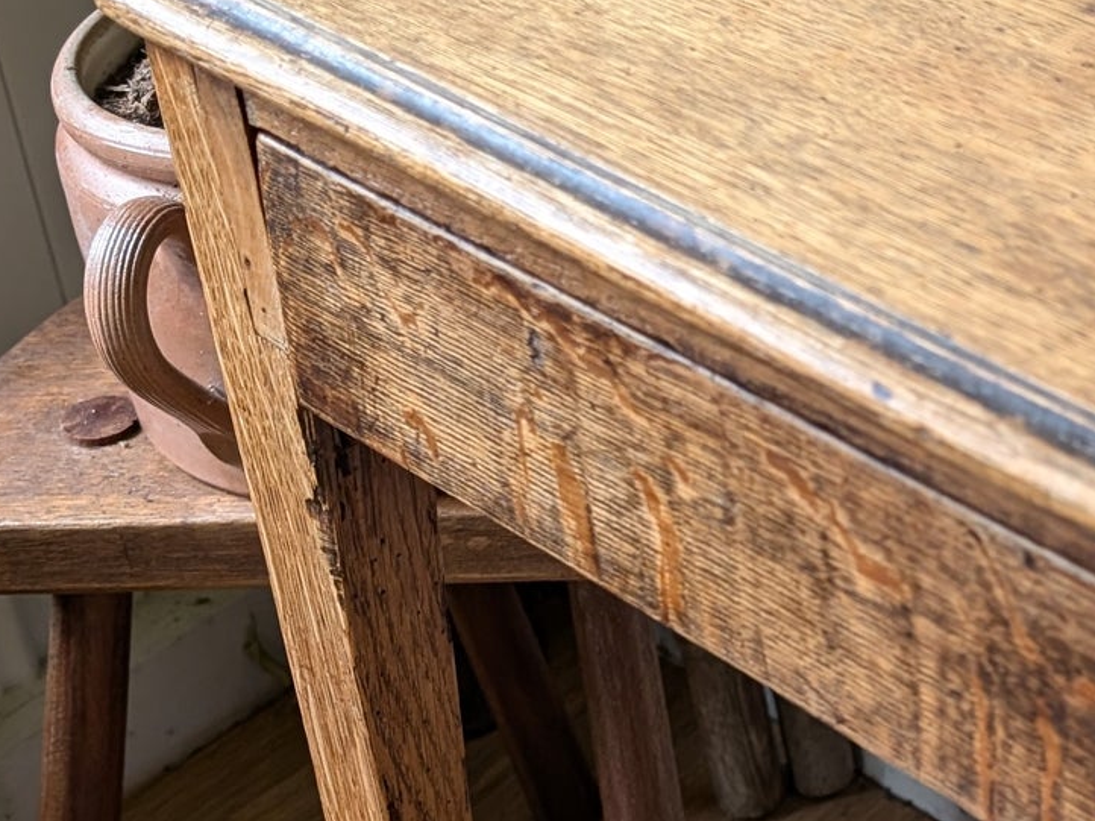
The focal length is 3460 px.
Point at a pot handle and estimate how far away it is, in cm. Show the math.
Location: (134, 313)
Edge pixels: (114, 208), (200, 434)
Apparent size = √((200 - 114)² + (434 - 208)²) = 242 px
True size ≈ 9.0 cm
Distance = focal length · true size / apparent size = 3460 · 9.0 / 242 = 128.7 cm
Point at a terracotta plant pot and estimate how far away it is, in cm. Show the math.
Location: (141, 263)
Edge pixels: (75, 34), (216, 486)
Apparent size = √((216 - 75)² + (486 - 34)²) = 473 px
True size ≈ 18.3 cm
Distance = focal length · true size / apparent size = 3460 · 18.3 / 473 = 133.9 cm
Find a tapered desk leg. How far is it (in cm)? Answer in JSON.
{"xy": [378, 771], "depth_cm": 121.9}
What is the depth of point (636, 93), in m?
1.018
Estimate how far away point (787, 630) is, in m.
1.040
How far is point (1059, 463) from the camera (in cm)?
92.7
